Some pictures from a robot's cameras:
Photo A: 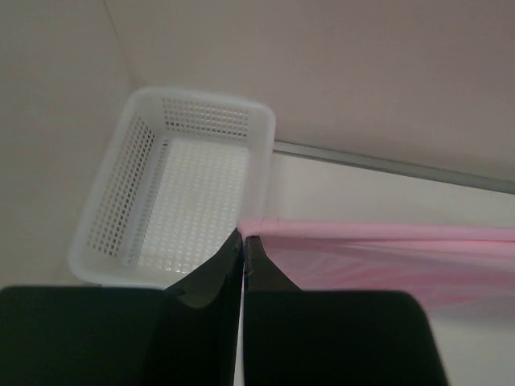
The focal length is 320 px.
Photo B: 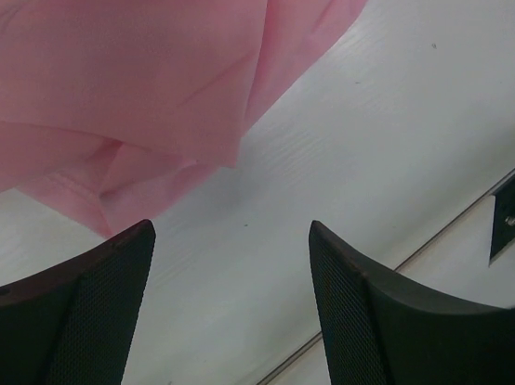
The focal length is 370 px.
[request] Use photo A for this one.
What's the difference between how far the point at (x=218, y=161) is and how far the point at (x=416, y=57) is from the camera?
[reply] By about 19.9 centimeters.
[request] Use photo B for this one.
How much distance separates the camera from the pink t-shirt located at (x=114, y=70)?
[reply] Somewhere near 15.5 centimeters.
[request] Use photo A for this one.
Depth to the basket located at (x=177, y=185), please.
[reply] I'd estimate 60.7 centimeters.
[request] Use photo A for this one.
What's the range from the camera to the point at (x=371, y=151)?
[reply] It's about 66.5 centimeters away.
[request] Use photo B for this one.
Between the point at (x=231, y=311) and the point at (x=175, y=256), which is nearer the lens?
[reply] It looks like the point at (x=175, y=256) is nearer.
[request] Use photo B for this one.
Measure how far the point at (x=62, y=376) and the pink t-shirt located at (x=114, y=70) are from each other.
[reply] Roughly 12.4 centimeters.
